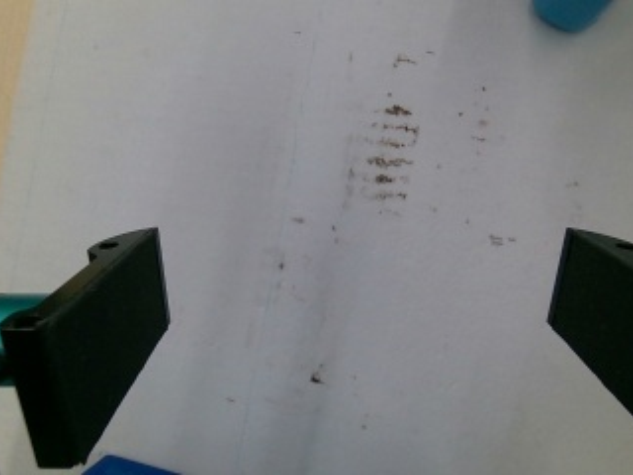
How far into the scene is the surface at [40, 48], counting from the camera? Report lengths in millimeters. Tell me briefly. The surface at [40, 48] appears at a camera distance of 298 millimeters.
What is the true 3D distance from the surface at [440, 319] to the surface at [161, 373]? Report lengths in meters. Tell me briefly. Going straight from the surface at [440, 319] to the surface at [161, 373] covers 0.185 meters.
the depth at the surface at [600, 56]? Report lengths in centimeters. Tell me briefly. Seen from the camera, the surface at [600, 56] lies at a depth of 26.3 centimeters.
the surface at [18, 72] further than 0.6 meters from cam no
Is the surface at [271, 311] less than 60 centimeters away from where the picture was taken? yes
